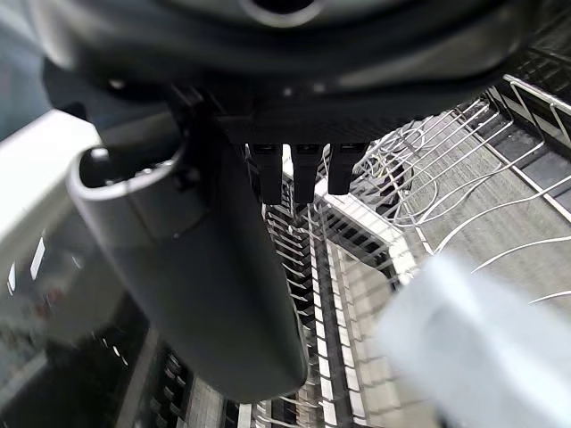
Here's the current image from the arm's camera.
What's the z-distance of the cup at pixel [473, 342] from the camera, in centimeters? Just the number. 13.7
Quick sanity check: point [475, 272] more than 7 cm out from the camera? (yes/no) Yes
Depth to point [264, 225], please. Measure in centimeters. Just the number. 6.6
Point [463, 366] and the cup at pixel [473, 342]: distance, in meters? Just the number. 0.014
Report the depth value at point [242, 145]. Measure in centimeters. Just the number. 8.4
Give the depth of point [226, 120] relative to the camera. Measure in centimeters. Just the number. 6.0
